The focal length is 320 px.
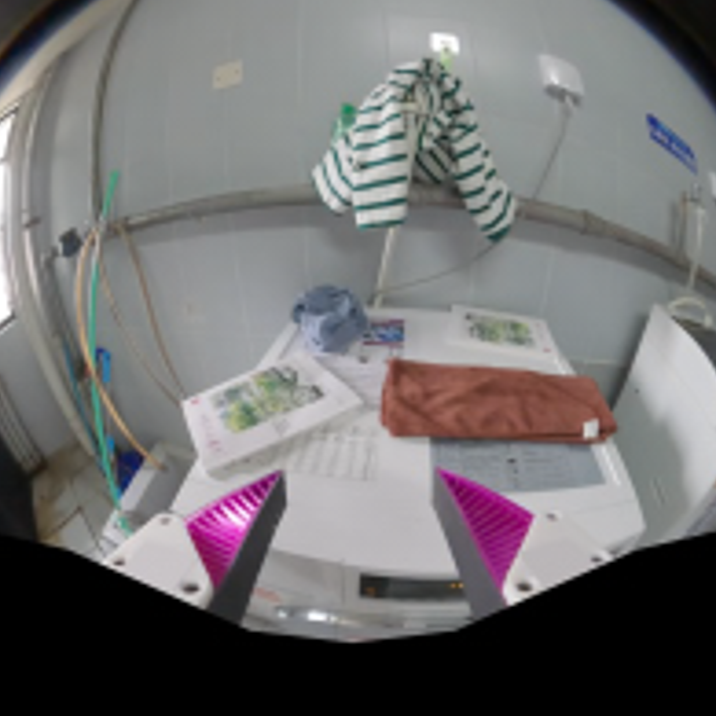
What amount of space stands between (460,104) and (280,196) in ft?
1.366

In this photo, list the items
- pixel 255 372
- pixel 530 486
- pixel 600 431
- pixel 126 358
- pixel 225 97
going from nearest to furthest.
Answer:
pixel 530 486 < pixel 600 431 < pixel 255 372 < pixel 225 97 < pixel 126 358

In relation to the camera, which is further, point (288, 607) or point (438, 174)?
point (438, 174)

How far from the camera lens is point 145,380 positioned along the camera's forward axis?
1.114 metres

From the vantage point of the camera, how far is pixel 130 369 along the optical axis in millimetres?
1100

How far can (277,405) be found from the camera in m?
0.448

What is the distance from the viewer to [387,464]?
0.369 metres

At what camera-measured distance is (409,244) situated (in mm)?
698

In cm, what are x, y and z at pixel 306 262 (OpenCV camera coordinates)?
(-12.7, -23.7, 76.7)

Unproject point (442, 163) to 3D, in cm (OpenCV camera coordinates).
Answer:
(16.2, -36.9, 51.5)

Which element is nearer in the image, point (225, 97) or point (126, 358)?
point (225, 97)

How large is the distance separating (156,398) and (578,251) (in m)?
1.556

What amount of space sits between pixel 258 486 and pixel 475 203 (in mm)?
532

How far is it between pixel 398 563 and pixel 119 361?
4.459ft

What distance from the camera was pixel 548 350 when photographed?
56.6 cm

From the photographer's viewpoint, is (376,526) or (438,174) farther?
(438,174)

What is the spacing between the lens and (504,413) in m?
0.418

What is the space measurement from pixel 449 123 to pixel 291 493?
606 millimetres

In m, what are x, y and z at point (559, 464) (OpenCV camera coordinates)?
(0.264, 0.140, 0.342)

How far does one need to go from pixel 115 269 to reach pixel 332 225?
0.822 metres

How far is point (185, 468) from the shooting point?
4.107 ft

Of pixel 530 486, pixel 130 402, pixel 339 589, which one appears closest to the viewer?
pixel 339 589

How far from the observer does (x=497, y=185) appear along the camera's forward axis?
0.485 meters
